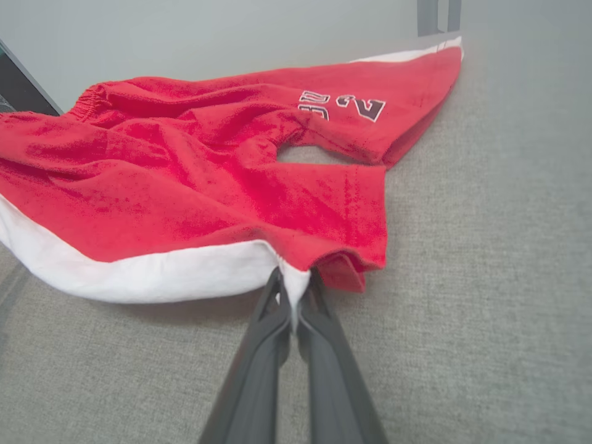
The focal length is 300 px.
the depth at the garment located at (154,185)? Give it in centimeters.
17.1 centimeters
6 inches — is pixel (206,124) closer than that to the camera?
No
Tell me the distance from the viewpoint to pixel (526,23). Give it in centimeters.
26.4 centimeters
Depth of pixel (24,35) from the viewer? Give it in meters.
0.735 meters
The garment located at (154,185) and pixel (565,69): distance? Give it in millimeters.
268 millimeters
